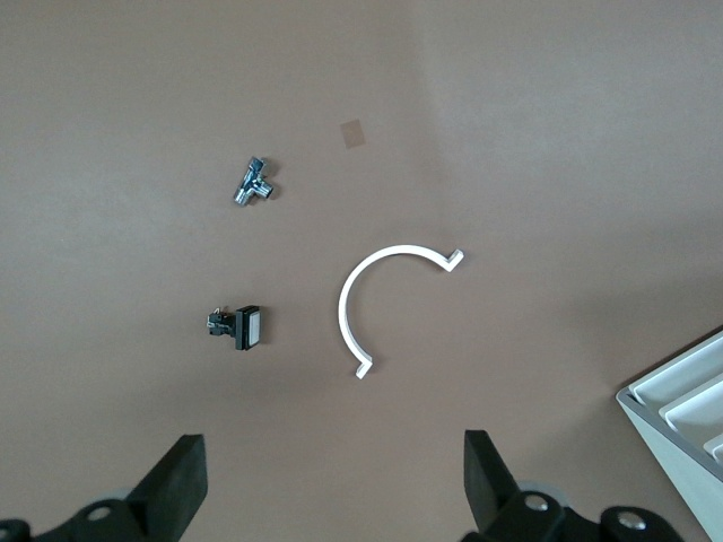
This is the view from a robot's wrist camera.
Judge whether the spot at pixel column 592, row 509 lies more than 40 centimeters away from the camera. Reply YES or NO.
YES
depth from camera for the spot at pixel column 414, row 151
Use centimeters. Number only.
52.0
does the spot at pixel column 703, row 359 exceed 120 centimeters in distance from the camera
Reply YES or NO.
NO
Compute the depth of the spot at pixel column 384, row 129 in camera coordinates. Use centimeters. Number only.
51.8
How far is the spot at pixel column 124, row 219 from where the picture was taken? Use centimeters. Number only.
54.8
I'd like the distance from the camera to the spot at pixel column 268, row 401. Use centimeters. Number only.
57.5
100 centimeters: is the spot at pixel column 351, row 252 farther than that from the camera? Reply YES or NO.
NO
